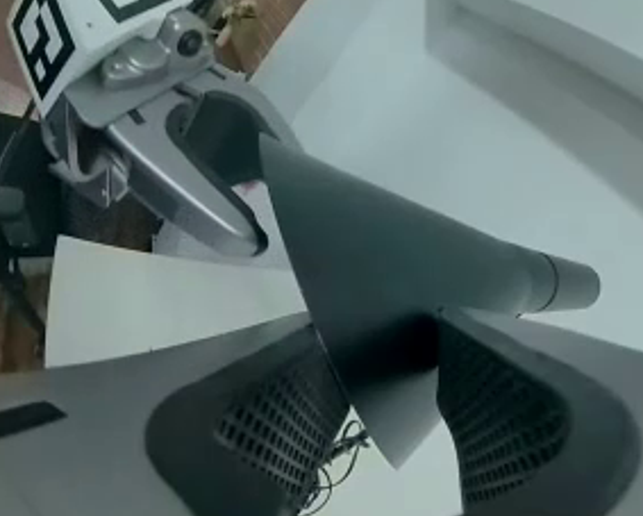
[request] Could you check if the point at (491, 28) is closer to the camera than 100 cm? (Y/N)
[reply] Y
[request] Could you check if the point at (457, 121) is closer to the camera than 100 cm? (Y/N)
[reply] Y
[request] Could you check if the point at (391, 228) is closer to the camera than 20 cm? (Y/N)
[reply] Y
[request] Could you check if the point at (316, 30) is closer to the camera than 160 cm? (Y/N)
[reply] Y
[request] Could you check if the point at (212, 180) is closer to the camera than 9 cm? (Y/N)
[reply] N
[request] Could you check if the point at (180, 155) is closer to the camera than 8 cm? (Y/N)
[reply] N
